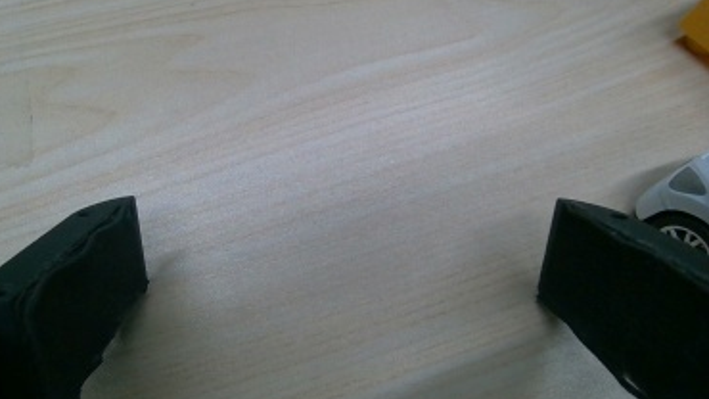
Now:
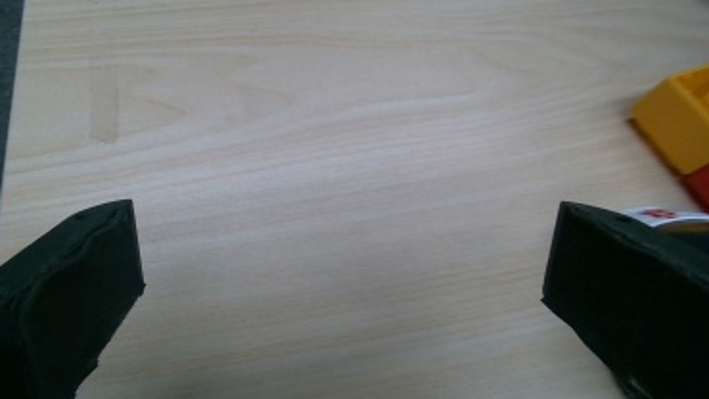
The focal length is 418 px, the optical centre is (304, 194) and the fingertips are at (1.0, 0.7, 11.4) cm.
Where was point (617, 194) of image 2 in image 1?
[685, 134]
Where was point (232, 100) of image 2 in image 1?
[175, 90]
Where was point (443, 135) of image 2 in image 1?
[447, 93]
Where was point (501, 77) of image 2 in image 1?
[507, 13]
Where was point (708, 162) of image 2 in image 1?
out of view
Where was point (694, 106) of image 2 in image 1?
out of view
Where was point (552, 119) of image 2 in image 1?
[581, 54]
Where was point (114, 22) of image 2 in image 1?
[21, 19]
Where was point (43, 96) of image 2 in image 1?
out of view
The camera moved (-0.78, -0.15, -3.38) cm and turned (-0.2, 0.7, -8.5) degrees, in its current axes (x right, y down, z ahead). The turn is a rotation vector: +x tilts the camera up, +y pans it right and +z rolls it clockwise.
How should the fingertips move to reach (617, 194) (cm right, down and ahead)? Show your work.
Same point in image 1: (685, 134)
Lens distortion: small
Without the rotation = (685, 134) rotated by (0.2, -0.7, 8.5) degrees = (681, 189)
Parallax in x = 681 - 617 = 64 px
Pixels from centre = 681 - 304 = 377 px
Depth = (focal length * move right - pixels from centre * move ahead) / parallax = (418 * (-0.78) - 377 * (-3.38)) / 64 = (-326.04 - (-1274.26)) / 64 = 948.22 / 64 = 14.8 cm
Right of the camera = (x - centre x) * depth / focal length = (617 - 304) * 14.8 / 418 = 11.1 cm
Down from the camera = (y - centre y) * depth / focal length = (194 - 194) * 14.8 / 418 = 0.0 cm
From the fingertips = (right, down, depth) - fingertips = (11.1, 0.0, 14.8) - (1.0, 0.7, 11.4) = (10.1, -0.7, 3.4) cm
Between the fingers? no
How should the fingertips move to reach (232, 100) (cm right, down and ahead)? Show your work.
Same point in image 1: (175, 90)
Lens distortion: small
Without the rotation = (175, 90) rotated by (0.2, -0.7, 8.5) degrees = (186, 70)
Parallax in x = 186 - 232 = -46 px
Pixels from centre = 186 - 304 = -118 px
Depth = (focal length * move right - pixels from centre * move ahead) / parallax = (418 * (-0.78) - (-118) * (-3.38)) / (-46) = (-326.04 - 398.84) / (-46) = -724.88 / (-46) = 15.8 cm
Right of the camera = (x - centre x) * depth / focal length = (232 - 304) * 15.8 / 418 = -2.7 cm
Down from the camera = (y - centre y) * depth / focal length = (100 - 194) * 15.8 / 418 = -3.6 cm
From the fingertips = (right, down, depth) - fingertips = (-2.7, -3.6, 15.8) - (1.0, 0.7, 11.4) = (-3.7, -4.3, 4.4) cm
Between the fingers? no
